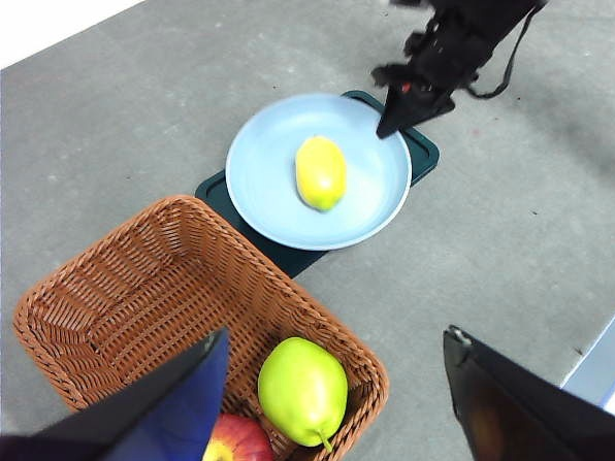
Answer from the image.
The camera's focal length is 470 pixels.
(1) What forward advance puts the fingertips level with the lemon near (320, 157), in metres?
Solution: 0.394 metres or so.
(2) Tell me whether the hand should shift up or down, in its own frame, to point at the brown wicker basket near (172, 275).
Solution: Go down.
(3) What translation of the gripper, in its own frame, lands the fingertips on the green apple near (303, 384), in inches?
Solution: Go 1.0 inches left, 6.0 inches down and 7.3 inches forward.
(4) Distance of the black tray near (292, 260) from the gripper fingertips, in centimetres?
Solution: My estimate: 37.5 centimetres.
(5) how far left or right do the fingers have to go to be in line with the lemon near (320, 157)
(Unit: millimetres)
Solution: Approximately 19 millimetres left.
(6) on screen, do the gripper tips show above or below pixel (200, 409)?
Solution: In the image, the gripper tips are above pixel (200, 409).
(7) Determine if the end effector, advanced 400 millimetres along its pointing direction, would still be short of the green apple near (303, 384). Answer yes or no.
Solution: no
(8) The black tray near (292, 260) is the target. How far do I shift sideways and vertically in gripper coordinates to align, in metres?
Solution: To center the black tray near (292, 260) on the tool axis, the gripper moves 0.049 metres left and 0.117 metres down.
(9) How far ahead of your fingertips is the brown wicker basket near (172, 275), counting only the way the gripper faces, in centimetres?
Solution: Close to 33.1 centimetres.
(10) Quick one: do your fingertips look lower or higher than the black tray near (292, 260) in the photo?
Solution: The fingertips are lower in the photo.
